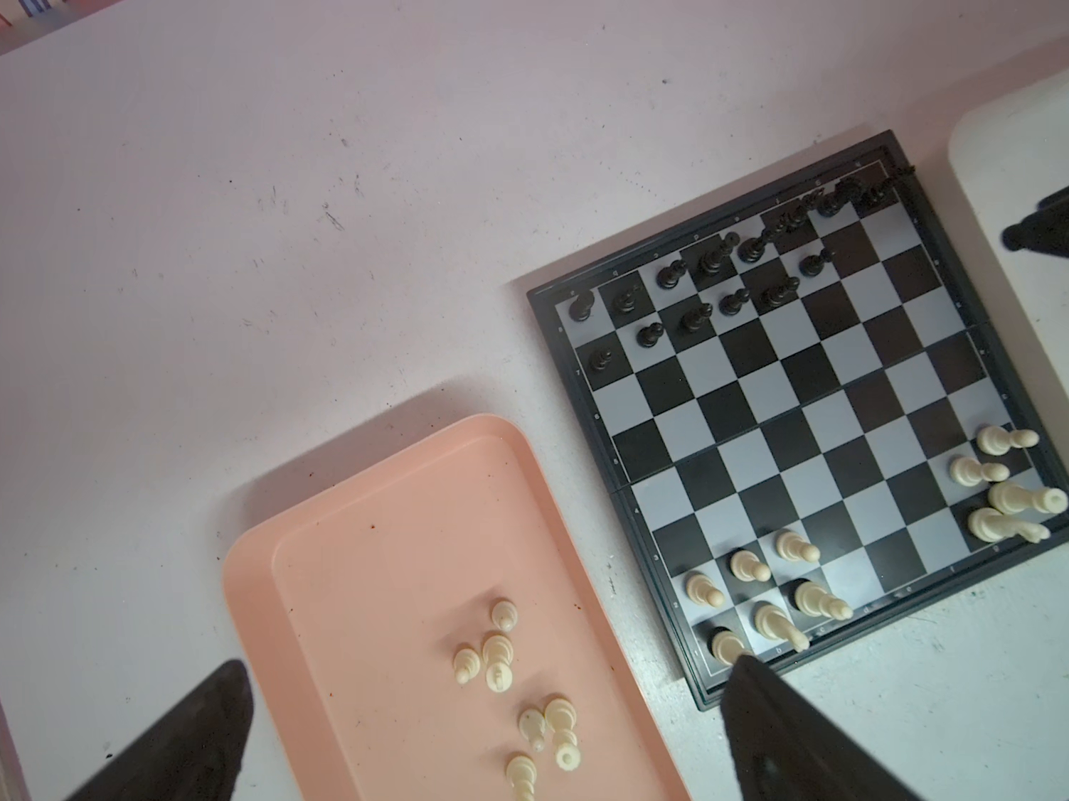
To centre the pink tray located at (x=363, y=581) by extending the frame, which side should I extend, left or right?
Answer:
Left.
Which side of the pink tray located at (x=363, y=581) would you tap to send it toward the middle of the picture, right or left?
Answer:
Left.
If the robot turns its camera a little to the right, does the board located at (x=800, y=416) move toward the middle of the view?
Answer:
Yes.
